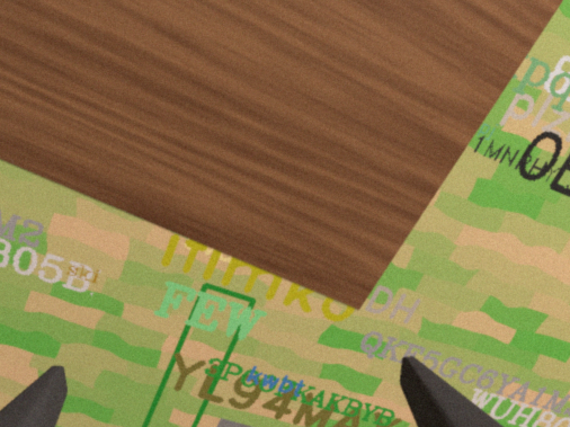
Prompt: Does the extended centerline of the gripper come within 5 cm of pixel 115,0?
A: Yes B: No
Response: B

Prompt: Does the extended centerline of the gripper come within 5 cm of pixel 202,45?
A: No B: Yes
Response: A

